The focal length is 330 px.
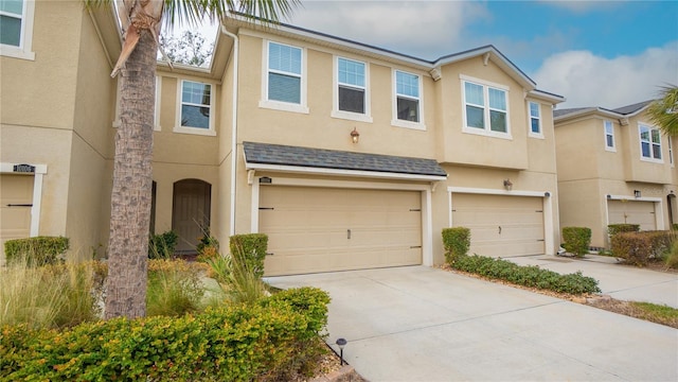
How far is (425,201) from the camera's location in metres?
9.88

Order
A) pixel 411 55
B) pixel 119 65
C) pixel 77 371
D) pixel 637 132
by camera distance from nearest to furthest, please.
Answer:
pixel 77 371 < pixel 119 65 < pixel 411 55 < pixel 637 132

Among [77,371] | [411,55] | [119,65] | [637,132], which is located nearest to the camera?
[77,371]

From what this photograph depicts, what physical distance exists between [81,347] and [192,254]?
10.7 metres

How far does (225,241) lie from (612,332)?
7.94 metres

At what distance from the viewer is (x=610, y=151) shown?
48.4ft

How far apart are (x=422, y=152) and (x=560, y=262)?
5.89m

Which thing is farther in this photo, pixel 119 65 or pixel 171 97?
pixel 171 97

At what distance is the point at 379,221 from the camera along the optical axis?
935cm

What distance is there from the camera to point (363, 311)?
5422mm

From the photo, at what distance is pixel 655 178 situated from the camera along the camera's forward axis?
1582cm

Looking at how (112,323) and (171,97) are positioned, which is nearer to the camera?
(112,323)

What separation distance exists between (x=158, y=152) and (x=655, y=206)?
22601 mm

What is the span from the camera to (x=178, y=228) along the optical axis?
1289cm

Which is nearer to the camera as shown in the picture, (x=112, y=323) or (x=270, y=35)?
(x=112, y=323)

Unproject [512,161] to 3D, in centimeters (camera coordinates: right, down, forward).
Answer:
(586, -99, 1103)

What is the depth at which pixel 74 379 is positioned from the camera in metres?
2.33

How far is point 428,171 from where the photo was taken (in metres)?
9.44

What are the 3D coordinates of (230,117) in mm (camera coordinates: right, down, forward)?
(-2812, -1906, 8438)

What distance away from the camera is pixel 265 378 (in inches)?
118

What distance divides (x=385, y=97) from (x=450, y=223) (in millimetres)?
4365

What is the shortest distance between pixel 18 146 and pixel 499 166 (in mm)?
12463

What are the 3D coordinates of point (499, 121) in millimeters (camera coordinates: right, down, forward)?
(5425, -2346, 11016)
